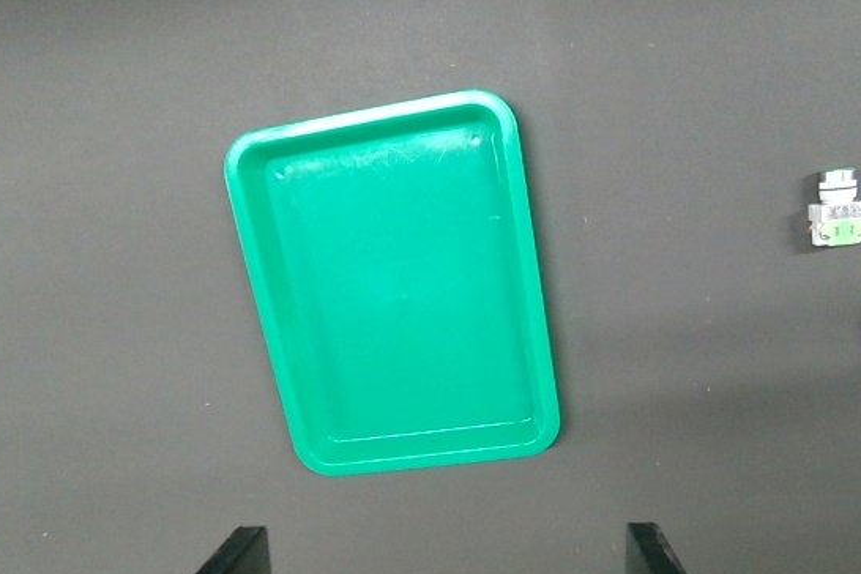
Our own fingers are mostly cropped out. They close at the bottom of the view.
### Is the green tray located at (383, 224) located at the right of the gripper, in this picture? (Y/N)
N

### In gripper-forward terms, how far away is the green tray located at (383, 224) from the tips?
Around 418 millimetres to go.

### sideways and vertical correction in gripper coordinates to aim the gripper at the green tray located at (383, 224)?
Move the gripper 88 millimetres left and 129 millimetres up.

